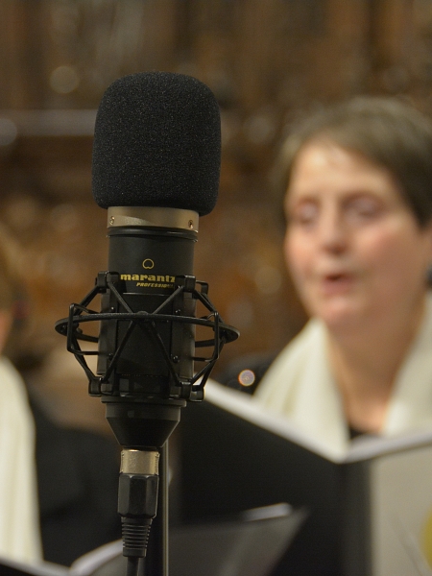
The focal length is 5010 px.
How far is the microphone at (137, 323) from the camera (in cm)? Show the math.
Edge pixels: (216, 102), (128, 568)
Physical size parallel to the image plane ≈ 23.9 cm
Apparent size = √((216 − 128)² + (568 − 102)²) = 474 px
Distance = focal length × physical size ÷ apparent size = 5010 × 23.9 ÷ 474 = 252.6 cm
